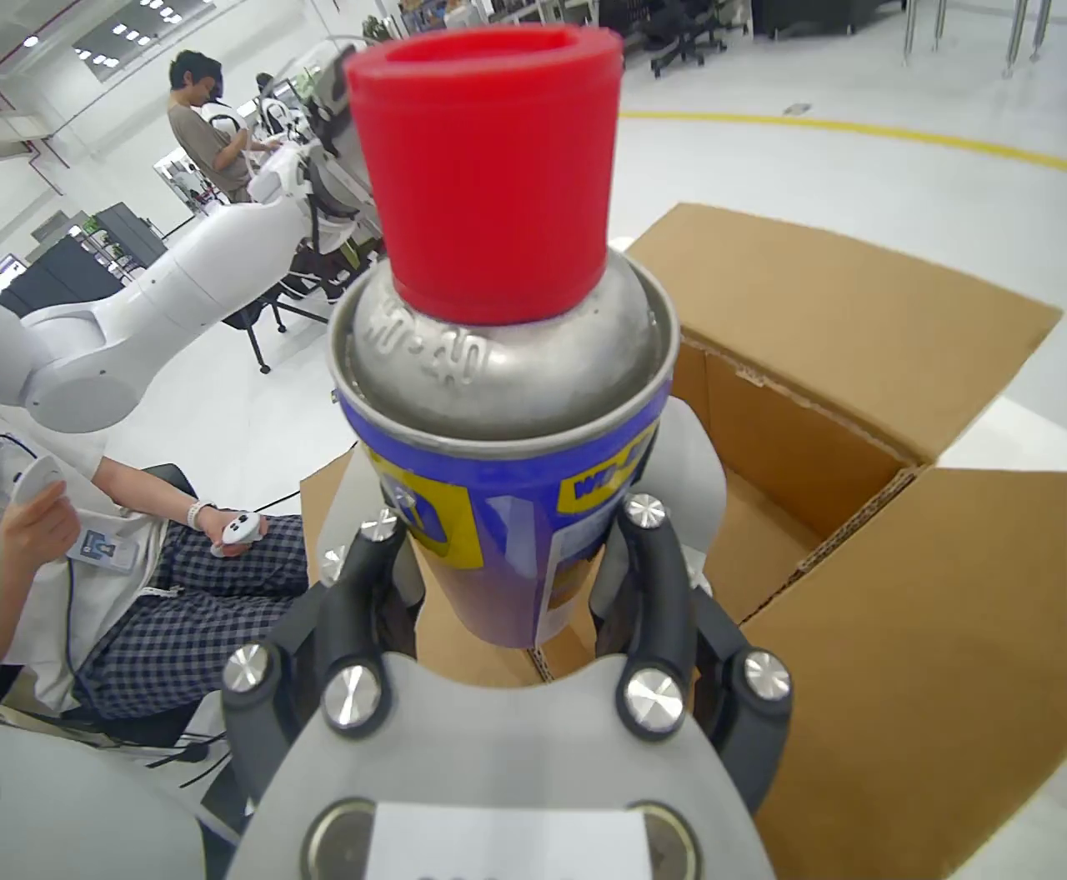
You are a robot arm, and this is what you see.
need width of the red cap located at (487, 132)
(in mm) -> My estimate is 33 mm.
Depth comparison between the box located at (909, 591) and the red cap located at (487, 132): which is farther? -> The box, by depth.
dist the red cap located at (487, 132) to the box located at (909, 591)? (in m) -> roughly 0.25 m
